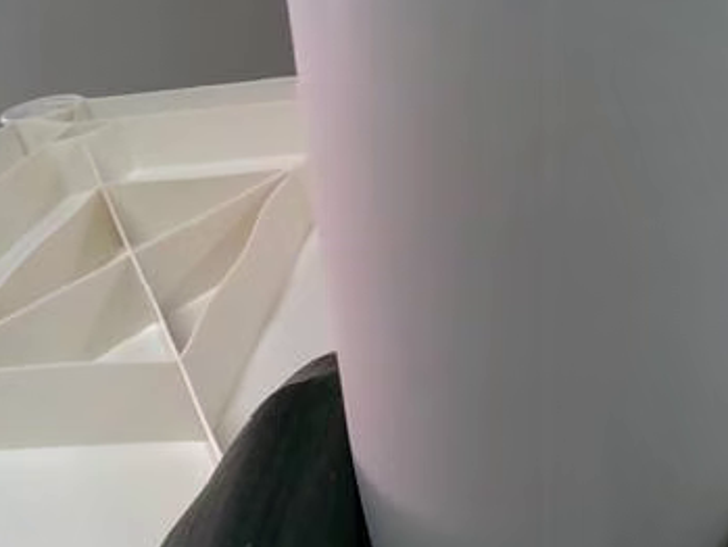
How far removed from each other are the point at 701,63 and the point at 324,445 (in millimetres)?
40

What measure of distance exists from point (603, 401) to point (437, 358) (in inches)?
0.46

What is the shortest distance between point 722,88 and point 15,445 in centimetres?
26.9

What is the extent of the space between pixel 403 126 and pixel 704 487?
3.4 cm

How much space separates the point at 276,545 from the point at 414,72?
0.034 m

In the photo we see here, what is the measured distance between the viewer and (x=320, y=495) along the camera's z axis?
63 millimetres

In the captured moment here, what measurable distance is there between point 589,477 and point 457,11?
0.105 ft

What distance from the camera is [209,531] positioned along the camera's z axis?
62 millimetres

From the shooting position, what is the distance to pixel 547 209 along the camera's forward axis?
0.170 feet

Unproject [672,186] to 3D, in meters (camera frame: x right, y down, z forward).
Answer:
(0.019, -0.005, 0.051)

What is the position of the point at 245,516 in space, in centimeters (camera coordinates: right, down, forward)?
(-0.8, 1.8, 6.1)

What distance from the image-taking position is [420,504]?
0.063 metres

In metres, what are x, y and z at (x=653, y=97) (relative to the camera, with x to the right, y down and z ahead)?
(0.018, -0.011, 0.051)

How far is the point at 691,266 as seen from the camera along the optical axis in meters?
0.053

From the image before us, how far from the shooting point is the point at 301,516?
61 millimetres

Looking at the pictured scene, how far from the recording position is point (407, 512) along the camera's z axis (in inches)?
2.51

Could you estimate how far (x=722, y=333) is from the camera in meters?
0.055

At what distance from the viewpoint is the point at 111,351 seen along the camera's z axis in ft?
1.012
